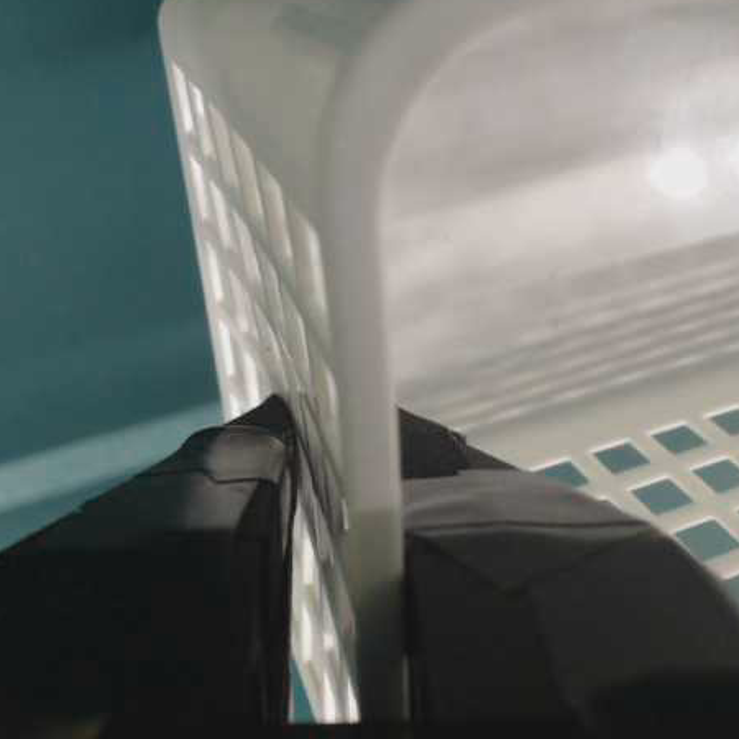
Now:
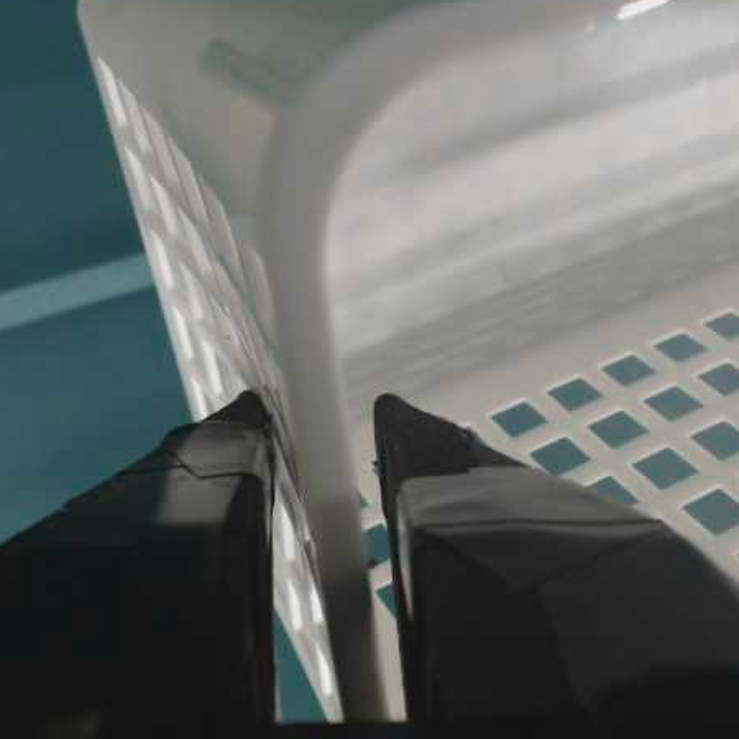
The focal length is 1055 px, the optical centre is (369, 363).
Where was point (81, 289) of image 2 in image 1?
[170, 440]
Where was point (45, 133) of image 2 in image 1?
[136, 251]
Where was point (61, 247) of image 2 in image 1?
[148, 390]
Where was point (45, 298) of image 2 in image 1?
[124, 451]
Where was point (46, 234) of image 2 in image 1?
[131, 374]
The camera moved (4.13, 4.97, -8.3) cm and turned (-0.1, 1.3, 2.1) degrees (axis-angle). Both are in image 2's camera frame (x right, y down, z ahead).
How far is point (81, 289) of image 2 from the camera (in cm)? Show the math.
Match in image 1: (170, 440)
Lens distortion: small
Corrected for the turn = (170, 440) rotated by (0.1, -1.3, -2.1) degrees = (148, 446)
Disparity in y = 446 - 289 = 157 px
Pixels from centre = 446 - 363 = 83 px
Depth = (focal length × move down - pixels from centre × move ahead) / disparity = (1055 × 4.97 - 83 × (-8.3)) / 157 = (5243.35 - (-688.9)) / 157 = 5932.25 / 157 = 37.8 cm
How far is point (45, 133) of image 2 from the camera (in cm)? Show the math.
Match in image 1: (136, 251)
Lens distortion: small
Corrected for the turn = (136, 251) rotated by (0.1, -1.3, -2.1) degrees = (107, 258)
Disparity in y = 258 - 133 = 125 px
Pixels from centre = 258 - 363 = -105 px
Depth = (focal length × move down - pixels from centre × move ahead) / disparity = (1055 × 4.97 - (-105) × (-8.3)) / 125 = (5243.35 - 871.5) / 125 = 4371.85 / 125 = 35.0 cm
